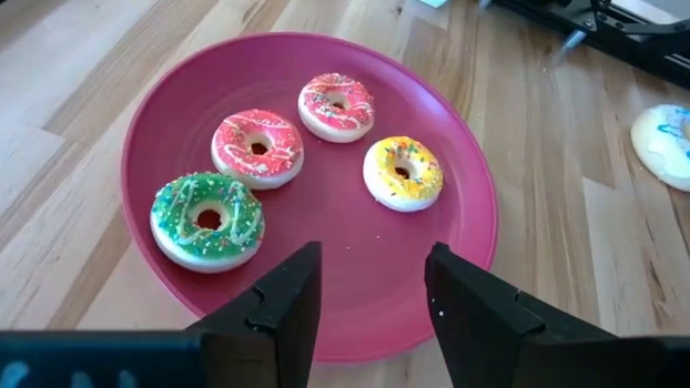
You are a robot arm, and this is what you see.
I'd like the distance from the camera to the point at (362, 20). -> 31.3 cm.
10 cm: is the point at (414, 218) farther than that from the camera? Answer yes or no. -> Yes.
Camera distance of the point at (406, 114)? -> 25.0 cm.
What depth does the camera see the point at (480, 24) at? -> 36.3 cm.
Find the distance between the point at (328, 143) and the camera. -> 22.9 cm.
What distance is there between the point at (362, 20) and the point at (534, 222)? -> 21.7 cm.
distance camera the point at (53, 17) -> 22.8 cm.
